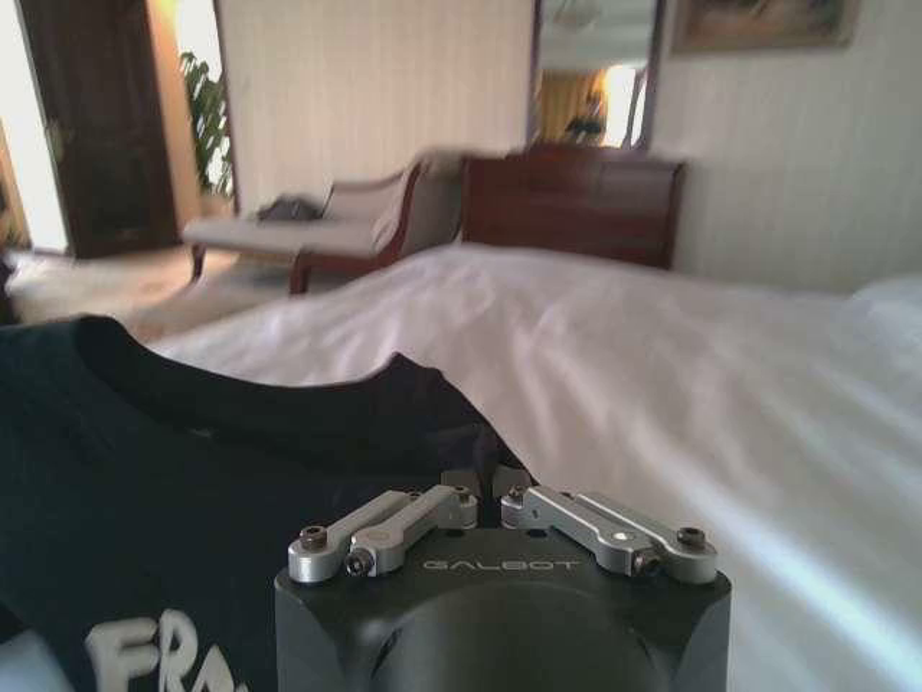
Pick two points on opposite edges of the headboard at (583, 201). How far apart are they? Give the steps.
Actual size ≈ 110.9 cm
Edges: (466, 185), (676, 214)
Size in pixels = √((676 − 466)² + (214 − 185)²) = 212 px
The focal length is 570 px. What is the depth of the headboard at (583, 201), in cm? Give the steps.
Depth = focal length × actual size / size in pixels = 570 × 110.9 / 212 = 298.2 cm
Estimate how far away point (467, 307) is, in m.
1.039
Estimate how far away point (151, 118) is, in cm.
455.7
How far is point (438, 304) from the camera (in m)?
1.059
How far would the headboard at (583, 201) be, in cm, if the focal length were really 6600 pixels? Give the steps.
Depth = focal length × actual size / size in pixels = 6600 × 110.9 / 212 = 3452.5 cm
